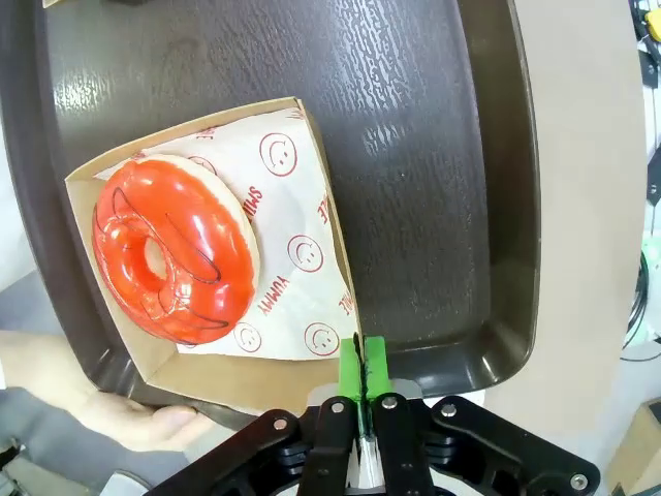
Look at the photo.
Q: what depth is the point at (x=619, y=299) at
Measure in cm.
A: Approx. 41.7 centimetres
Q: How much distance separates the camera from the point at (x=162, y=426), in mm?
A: Approx. 211 millimetres
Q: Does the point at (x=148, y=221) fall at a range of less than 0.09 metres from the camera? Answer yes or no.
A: No
